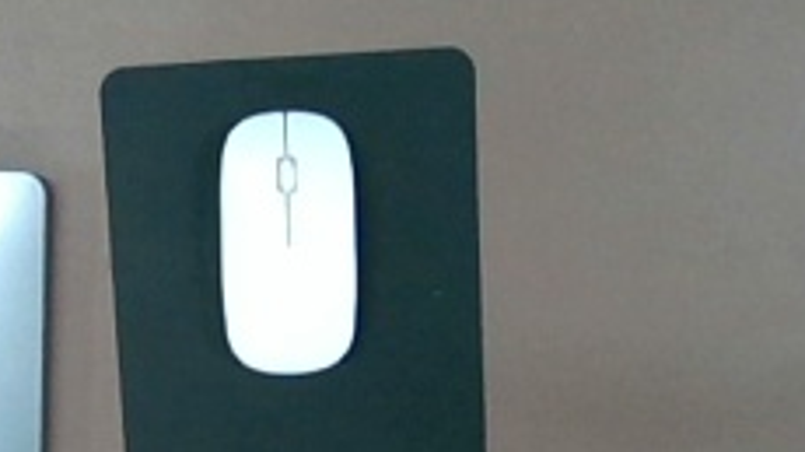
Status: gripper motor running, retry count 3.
Give me the width of the mouse at (292, 243), please. Give it in centimetres. Return JSON. Answer: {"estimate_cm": 5.7}
If I'm looking through this camera, how far away is the mouse at (292, 243)? Give it in centimetres. Return JSON. Answer: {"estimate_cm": 58.5}
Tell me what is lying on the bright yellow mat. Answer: The mat is dark, not yellow; a mouse is on it.
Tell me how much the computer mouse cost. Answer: Can't tell from the photo.
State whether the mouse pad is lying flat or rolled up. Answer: Lying flat.
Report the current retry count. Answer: 3
